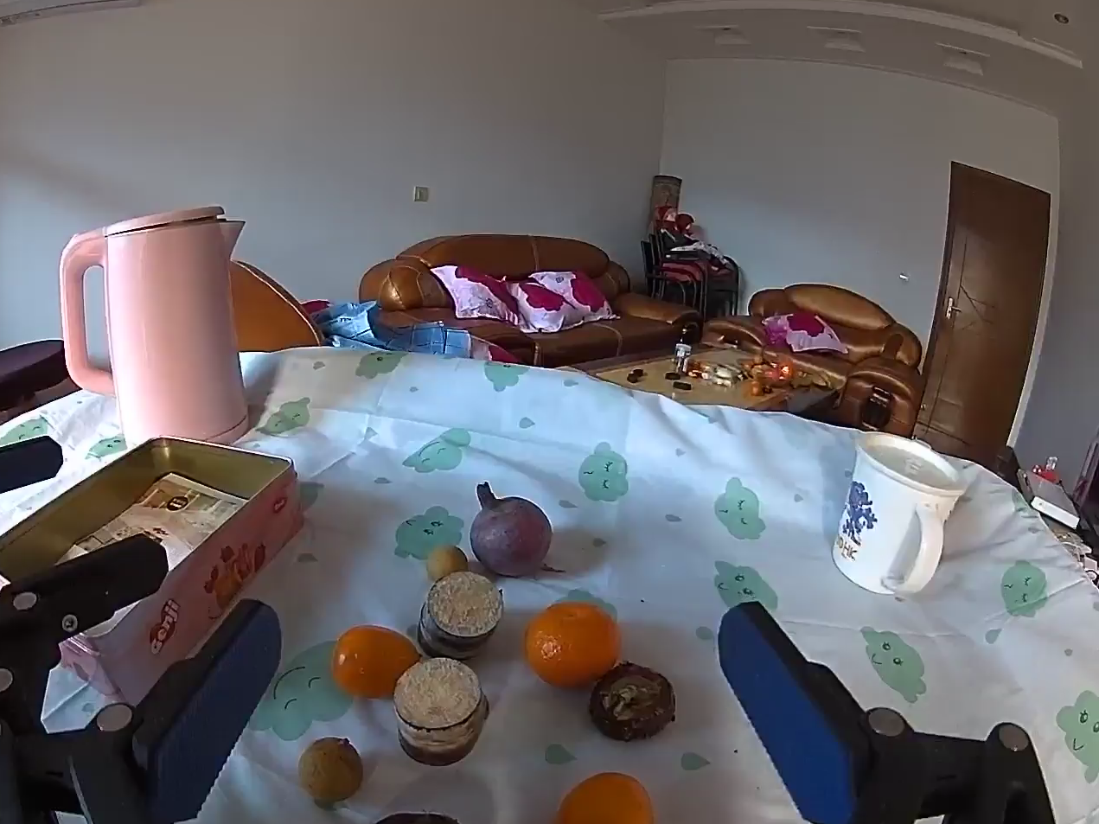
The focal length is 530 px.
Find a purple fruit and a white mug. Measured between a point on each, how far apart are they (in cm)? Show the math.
Purple fruit: at (508, 533), depth ≈ 31.1 cm
White mug: at (903, 495), depth ≈ 28.0 cm
Gap in the image plane ≈ 26.6 cm
Depth gap = 31.1 − 28.0 = 3.1 cm
Straight-line distance = √(gap in the image plane² + depth gap²) = √(26.6² + 3.1²) = 26.8 cm
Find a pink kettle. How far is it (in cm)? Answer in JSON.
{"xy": [172, 377], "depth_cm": 41.6}
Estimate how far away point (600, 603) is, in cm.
30.8
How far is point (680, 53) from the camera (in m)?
3.541
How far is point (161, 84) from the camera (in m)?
1.643
